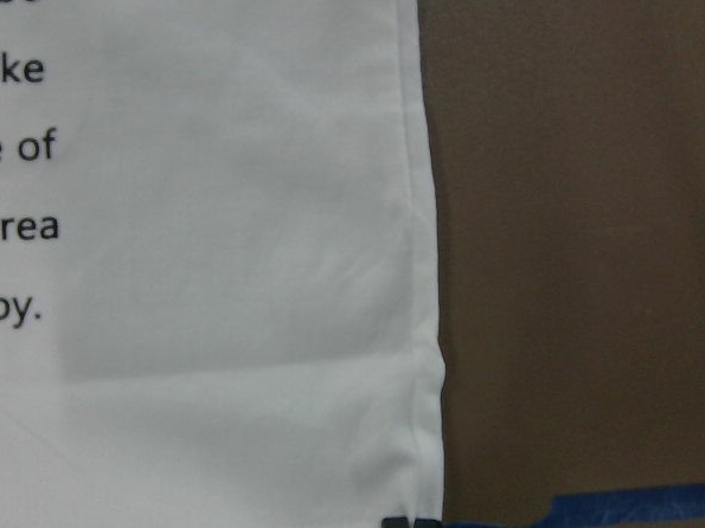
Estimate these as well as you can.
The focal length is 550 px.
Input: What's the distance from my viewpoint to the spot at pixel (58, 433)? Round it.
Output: Its depth is about 0.15 meters.
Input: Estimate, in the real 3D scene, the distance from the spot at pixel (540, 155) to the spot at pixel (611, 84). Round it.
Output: ~0.03 meters
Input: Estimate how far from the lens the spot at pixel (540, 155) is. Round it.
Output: Roughly 0.15 meters.
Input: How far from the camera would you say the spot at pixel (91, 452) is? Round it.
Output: I'd estimate 0.15 meters.
